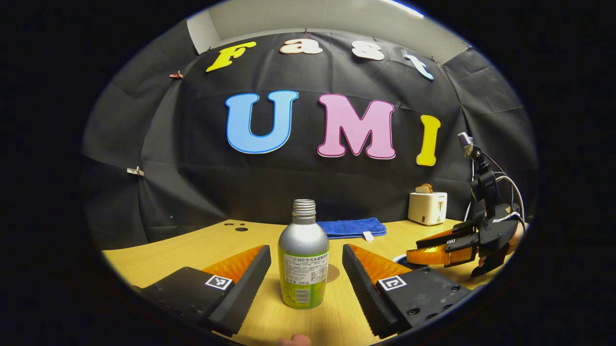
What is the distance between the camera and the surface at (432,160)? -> 20.8 inches
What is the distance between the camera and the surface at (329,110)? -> 19.5 inches
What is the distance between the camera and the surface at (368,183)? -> 21.2 inches
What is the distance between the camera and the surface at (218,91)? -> 18.5 inches
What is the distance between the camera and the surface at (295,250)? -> 5.4 inches
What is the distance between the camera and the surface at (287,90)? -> 19.0 inches
